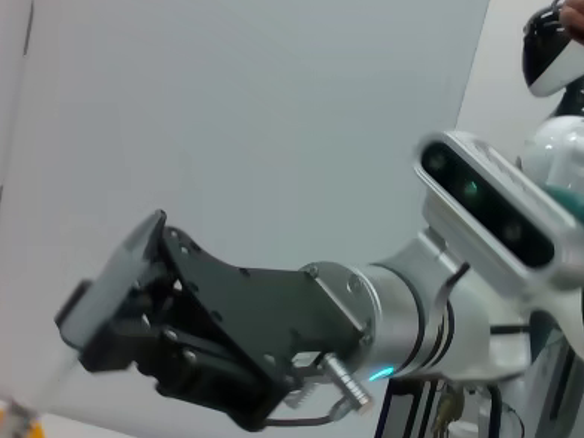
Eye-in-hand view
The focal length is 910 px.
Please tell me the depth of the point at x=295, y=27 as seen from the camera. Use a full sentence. The point at x=295, y=27 appears at a camera distance of 810 mm.
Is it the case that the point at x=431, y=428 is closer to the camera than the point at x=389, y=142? no
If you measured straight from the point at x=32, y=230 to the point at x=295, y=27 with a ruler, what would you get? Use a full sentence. A string stretched from the point at x=32, y=230 to the point at x=295, y=27 would measure 313 mm.
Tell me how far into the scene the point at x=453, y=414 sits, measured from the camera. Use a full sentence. The point at x=453, y=414 has a depth from the camera of 2466 mm.
